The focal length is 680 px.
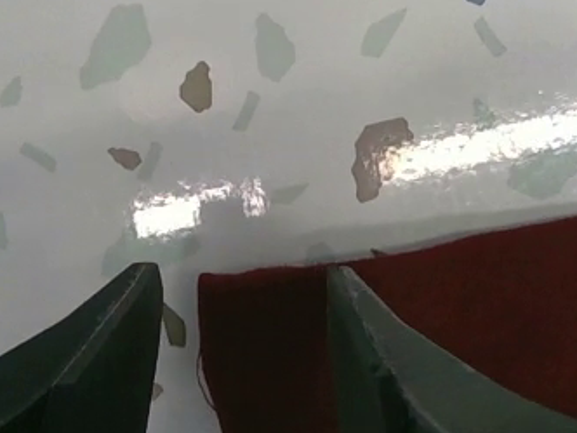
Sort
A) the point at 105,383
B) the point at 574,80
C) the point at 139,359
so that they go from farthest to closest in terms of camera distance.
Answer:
the point at 574,80, the point at 139,359, the point at 105,383

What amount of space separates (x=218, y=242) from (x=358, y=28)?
6.5 cm

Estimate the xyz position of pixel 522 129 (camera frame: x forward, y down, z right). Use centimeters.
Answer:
(16.8, -2.2, 5.8)

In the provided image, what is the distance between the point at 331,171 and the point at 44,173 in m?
0.07

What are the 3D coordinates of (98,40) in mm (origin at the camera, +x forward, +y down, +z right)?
(171, -45, -49)

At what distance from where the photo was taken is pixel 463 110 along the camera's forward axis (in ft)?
0.55

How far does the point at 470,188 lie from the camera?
170mm

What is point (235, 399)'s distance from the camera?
0.576ft

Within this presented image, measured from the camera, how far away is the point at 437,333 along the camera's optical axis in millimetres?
172

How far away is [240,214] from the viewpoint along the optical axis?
17.2 cm

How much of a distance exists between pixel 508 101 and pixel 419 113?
0.02 m

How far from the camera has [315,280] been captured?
0.17 m

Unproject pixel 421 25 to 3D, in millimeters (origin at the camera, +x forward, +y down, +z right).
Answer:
(167, -48, 33)

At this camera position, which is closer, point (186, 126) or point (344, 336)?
point (344, 336)

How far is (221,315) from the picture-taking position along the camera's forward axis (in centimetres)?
17.4

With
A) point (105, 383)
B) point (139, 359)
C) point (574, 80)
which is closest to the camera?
point (105, 383)

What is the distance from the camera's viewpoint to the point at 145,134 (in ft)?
0.56

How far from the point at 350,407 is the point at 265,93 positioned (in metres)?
0.09

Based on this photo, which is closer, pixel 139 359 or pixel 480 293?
pixel 139 359

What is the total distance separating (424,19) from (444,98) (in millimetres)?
20

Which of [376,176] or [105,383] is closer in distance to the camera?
[105,383]

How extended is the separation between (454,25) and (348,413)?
0.10 metres

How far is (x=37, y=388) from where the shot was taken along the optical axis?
0.08 metres
